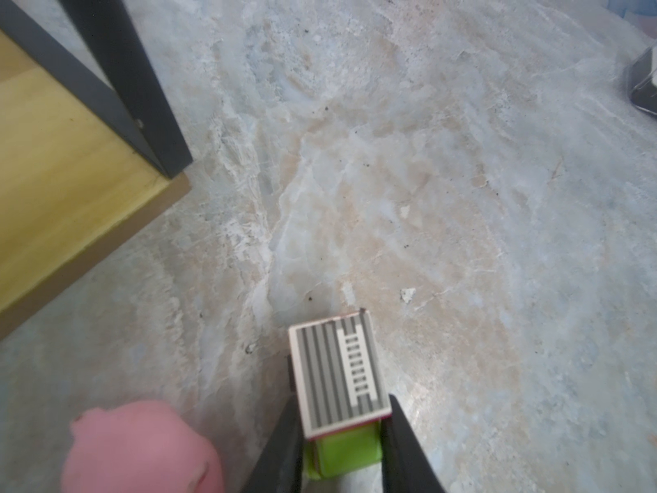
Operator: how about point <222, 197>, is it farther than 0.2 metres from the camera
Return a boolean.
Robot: false
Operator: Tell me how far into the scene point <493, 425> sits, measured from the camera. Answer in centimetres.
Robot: approximately 11.9 centimetres
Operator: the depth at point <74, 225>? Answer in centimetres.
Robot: approximately 10.8 centimetres
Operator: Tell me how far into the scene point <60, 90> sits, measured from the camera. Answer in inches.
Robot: approximately 4.9 inches
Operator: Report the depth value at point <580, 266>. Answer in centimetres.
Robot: approximately 15.8 centimetres
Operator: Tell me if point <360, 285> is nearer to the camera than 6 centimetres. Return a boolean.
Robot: false
